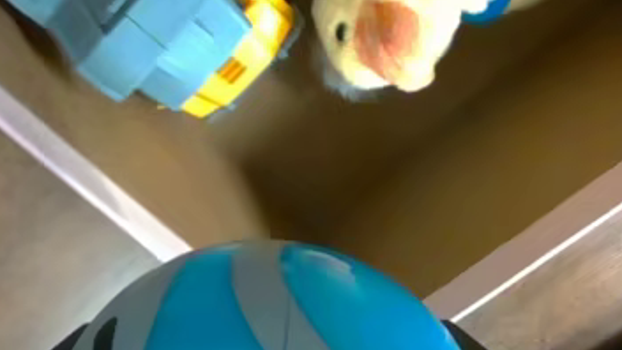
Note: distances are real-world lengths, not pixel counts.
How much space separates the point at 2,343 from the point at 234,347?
286 millimetres

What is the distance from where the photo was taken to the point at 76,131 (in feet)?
0.517

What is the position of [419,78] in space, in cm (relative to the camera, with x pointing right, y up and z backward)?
(3.2, 2.9, -17.4)

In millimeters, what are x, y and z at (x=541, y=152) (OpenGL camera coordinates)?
(78, 8, -200)

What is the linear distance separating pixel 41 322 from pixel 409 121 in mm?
212

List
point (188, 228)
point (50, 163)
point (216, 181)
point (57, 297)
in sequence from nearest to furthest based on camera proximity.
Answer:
point (50, 163)
point (188, 228)
point (216, 181)
point (57, 297)

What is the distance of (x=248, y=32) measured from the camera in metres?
0.169

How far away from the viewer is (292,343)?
6.7 centimetres

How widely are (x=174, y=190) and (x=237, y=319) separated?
123mm

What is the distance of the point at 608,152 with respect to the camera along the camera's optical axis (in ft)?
0.583

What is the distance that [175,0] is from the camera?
0.149 meters

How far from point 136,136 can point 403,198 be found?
0.111 m

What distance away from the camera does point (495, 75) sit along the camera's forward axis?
0.249 metres

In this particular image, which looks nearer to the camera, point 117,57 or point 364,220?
point 117,57

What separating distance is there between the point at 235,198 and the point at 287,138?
40 millimetres

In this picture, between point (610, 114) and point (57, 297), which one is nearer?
point (610, 114)

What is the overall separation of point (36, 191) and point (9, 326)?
3.31 inches

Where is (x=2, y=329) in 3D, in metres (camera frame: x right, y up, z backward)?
(-0.162, -0.081, -0.292)

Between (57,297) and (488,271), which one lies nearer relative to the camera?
(488,271)

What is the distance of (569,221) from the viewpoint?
6.75 inches

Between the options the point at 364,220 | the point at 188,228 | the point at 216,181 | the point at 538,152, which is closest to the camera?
the point at 188,228

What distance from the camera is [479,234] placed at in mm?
190

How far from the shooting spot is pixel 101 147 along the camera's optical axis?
0.165m
